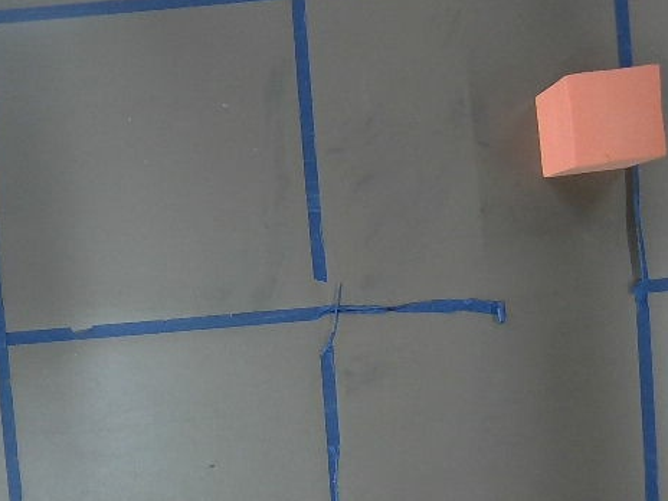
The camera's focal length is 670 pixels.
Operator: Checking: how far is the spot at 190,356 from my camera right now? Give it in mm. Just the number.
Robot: 496
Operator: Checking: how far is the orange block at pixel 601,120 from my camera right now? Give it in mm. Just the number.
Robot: 446
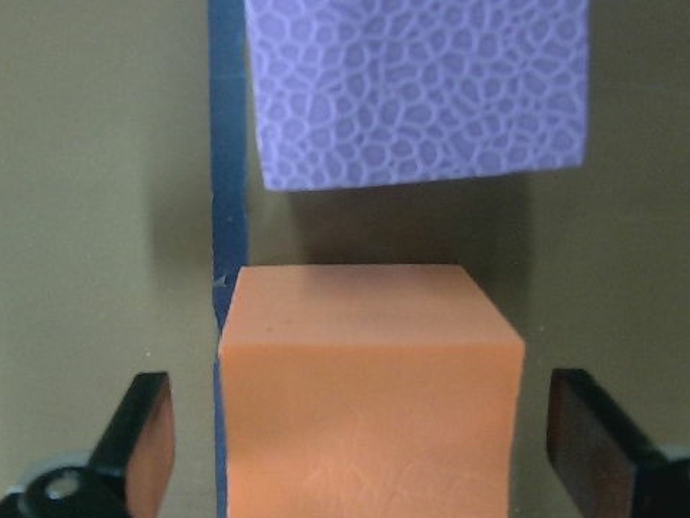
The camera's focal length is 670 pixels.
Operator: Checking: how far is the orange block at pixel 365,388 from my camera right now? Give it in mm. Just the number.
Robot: 136
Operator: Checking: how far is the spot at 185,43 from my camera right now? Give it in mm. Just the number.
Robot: 171
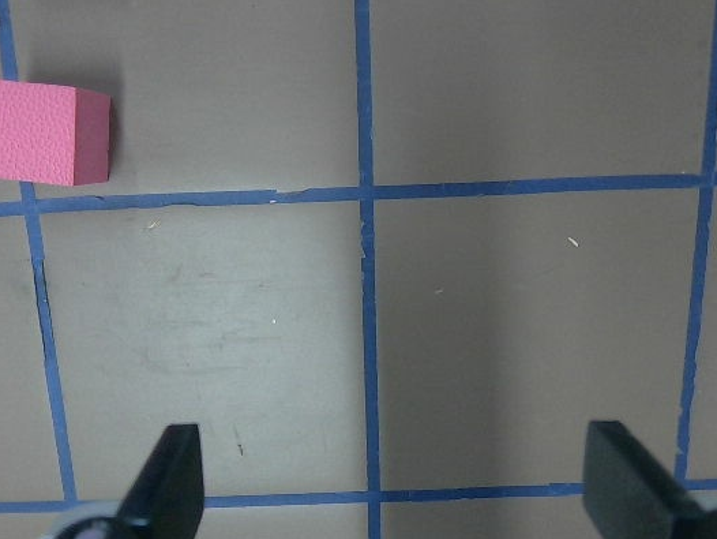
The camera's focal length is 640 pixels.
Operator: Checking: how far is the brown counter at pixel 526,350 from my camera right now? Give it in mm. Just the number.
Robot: 478
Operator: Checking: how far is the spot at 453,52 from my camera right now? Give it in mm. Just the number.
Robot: 434
